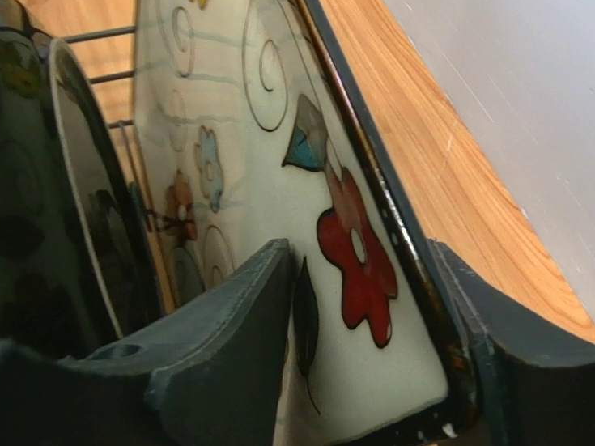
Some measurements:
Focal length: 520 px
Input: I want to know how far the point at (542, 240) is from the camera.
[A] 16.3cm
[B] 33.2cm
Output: B
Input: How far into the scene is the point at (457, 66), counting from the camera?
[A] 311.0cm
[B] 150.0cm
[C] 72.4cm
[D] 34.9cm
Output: D
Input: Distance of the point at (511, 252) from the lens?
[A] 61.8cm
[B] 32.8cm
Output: B
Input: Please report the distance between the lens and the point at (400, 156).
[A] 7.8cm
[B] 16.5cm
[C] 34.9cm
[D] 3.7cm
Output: C
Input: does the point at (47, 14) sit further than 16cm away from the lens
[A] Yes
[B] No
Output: A
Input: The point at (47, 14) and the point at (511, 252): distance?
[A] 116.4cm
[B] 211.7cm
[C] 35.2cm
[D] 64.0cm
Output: C
